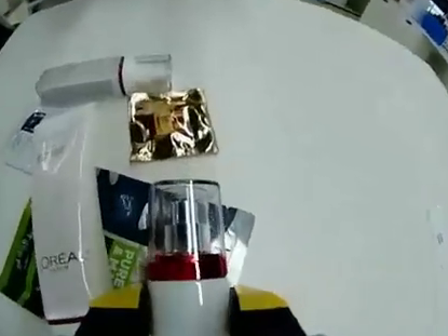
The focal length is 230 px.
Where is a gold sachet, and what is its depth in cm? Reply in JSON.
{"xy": [168, 122], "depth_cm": 16.8}
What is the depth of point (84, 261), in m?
0.10
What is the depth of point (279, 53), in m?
0.21
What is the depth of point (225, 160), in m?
0.16
